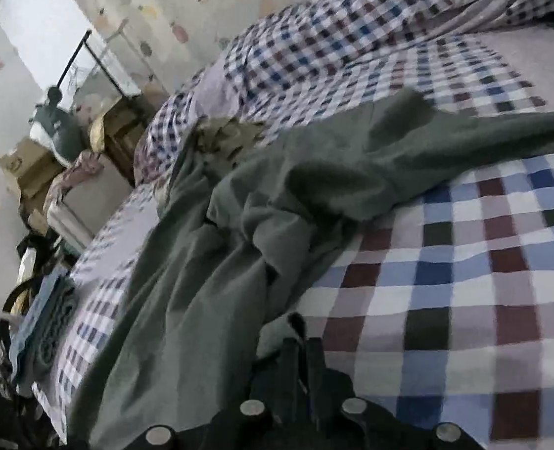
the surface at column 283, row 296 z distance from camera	20.1 centimetres
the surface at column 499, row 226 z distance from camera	17.5 centimetres
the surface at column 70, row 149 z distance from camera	138.1 centimetres
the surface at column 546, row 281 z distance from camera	11.2 centimetres
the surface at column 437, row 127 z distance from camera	27.2 centimetres
